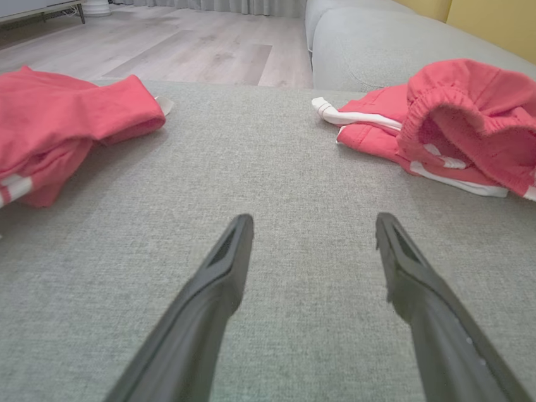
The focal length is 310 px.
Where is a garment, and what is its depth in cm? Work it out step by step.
Position in the image: (471, 131)
Endpoints: (444, 183), (477, 62)
Size in the image = √((477 − 444)² + (183 − 62)²) = 125 px
Physical size ≈ 8.3 cm
Distance from the camera = focal length × physical size ÷ size in the image = 310 × 8.3 ÷ 125 = 20.6 cm
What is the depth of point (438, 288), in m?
0.074
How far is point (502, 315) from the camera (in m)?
0.155
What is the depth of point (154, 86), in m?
0.358
